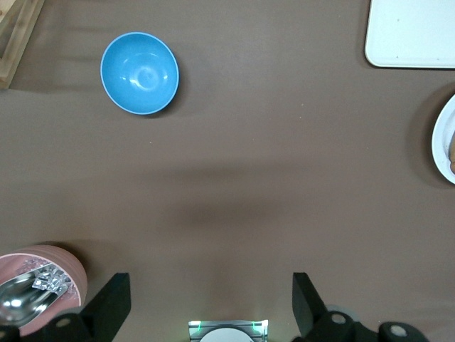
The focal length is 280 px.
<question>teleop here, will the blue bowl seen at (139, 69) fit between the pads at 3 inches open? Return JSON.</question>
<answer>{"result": false}</answer>
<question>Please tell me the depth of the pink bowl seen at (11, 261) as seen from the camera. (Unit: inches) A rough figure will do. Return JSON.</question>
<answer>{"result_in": 22}</answer>
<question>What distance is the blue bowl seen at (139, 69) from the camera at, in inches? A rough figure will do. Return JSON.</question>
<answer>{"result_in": 20}</answer>
